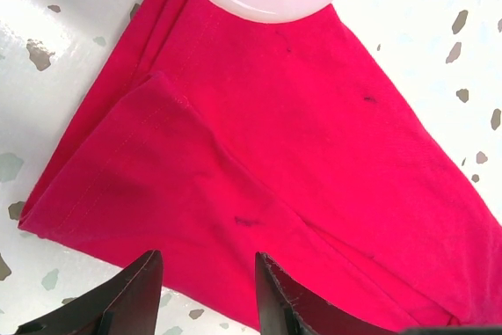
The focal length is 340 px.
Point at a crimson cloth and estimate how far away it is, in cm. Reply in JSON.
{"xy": [227, 137], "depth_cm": 21.3}
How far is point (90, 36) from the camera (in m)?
0.170
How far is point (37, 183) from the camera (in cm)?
17.8
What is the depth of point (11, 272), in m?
0.186
